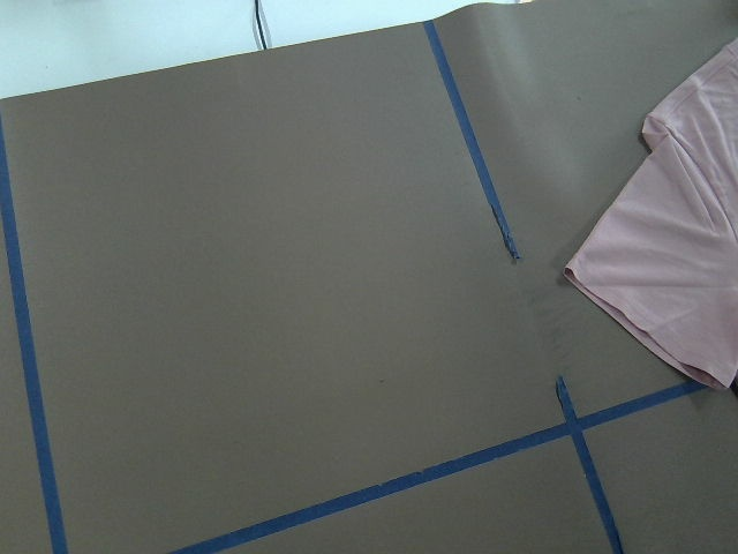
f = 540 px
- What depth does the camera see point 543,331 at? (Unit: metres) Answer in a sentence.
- The depth of point 543,331 is 0.461 meters.
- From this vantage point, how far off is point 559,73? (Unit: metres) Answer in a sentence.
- The z-distance from the camera to point 559,73 is 0.528 meters.
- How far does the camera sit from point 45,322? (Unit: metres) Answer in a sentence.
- The z-distance from the camera to point 45,322 is 0.419 meters.
